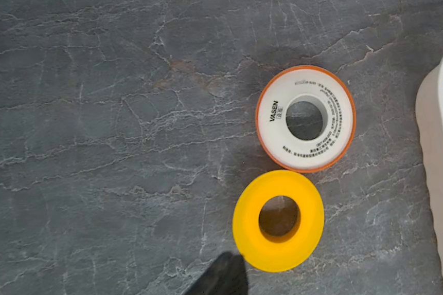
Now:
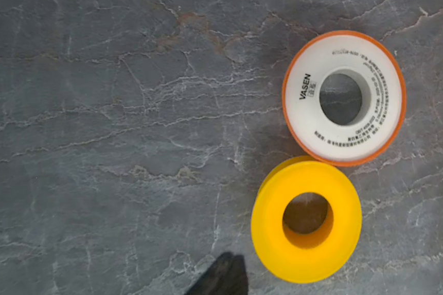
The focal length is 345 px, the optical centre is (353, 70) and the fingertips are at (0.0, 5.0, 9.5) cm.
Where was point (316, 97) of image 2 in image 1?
[283, 119]
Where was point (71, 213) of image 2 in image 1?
[80, 229]
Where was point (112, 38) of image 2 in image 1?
[116, 83]
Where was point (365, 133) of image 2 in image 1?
[324, 146]
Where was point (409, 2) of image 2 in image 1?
[358, 42]
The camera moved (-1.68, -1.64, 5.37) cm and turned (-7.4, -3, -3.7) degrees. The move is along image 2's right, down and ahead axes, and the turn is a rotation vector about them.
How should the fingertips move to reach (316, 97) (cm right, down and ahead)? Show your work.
Same point in image 1: (283, 119)
Lens distortion: small, but non-square pixels can throw off triangulation
Estimated depth ~ 19.1 cm
Right of the camera = (x - centre x) * depth / focal length = (316 - 353) * 19.1 / 345 = -2.0 cm
Down from the camera = (y - centre y) * depth / focal length = (97 - 70) * 19.1 / 345 = 1.5 cm
Offset = (right, down, depth) - fingertips = (-2.0, 1.5, 19.1) - (0.0, 5.0, 9.5) = (-2.0, -3.5, 9.6) cm
If I closed now, would that point be between the fingertips? no
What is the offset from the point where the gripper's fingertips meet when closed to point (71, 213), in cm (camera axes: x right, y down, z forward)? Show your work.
Same point in image 1: (80, 229)
Lens distortion: small
Corrected for the turn = (80, 229) rotated by (7.4, 3, 3.7) degrees = (112, 157)
Parallax in y = 157 - 213 = -56 px
Pixels from centre = 157 - 70 = 87 px
Depth = (focal length * move down - pixels from centre * move ahead) / parallax = (345 * (-1.64) - 87 * 5.37) / (-56) = (-565.8 - 467.19) / (-56) = -1032.99 / (-56) = 18.4 cm
Right of the camera ~ -15.1 cm
Down from the camera ~ 7.1 cm
Offset = (right, down, depth) - fingertips = (-15.1, 7.1, 18.4) - (0.0, 5.0, 9.5) = (-15.1, 2.1, 8.9) cm
If I closed now, would that point be between the fingertips? no
